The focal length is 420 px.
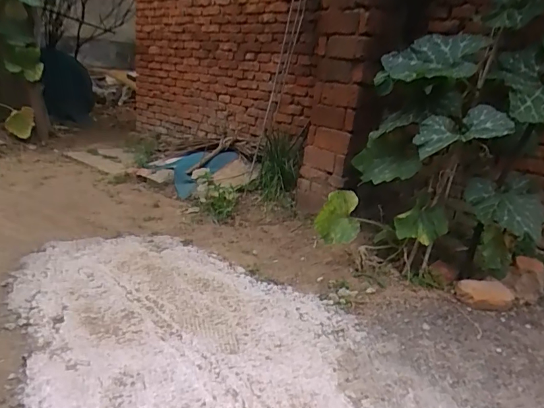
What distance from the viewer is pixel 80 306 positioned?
4.661 feet

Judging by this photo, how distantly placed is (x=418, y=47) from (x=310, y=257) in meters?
1.014

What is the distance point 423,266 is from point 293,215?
835 millimetres

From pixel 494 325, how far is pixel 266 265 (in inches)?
36.12

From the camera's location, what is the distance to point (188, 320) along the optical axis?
1393mm

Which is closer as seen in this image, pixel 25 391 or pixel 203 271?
pixel 25 391

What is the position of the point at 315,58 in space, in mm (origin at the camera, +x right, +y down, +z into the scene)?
(263, -886, 2554)

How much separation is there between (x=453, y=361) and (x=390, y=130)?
0.872 metres

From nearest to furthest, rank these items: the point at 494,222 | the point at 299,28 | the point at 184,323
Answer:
the point at 184,323, the point at 494,222, the point at 299,28

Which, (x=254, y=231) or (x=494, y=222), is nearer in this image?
(x=494, y=222)

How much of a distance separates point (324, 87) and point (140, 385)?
171.5 cm

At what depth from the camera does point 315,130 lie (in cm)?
243.4

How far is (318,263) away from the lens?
1.908 metres

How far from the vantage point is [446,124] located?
1.542 m

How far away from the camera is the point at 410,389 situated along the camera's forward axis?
1.192 metres

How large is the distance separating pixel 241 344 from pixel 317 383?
266 mm

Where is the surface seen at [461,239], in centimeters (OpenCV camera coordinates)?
(102.8, 19.4, 230.2)

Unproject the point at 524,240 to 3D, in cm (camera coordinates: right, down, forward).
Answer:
(95.1, 13.7, 160.4)

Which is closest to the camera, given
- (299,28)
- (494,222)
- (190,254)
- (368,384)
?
(368,384)

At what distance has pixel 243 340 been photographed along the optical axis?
132.6 centimetres

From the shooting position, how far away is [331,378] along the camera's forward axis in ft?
3.928

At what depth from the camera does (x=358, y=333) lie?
1419mm

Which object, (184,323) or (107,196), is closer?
(184,323)
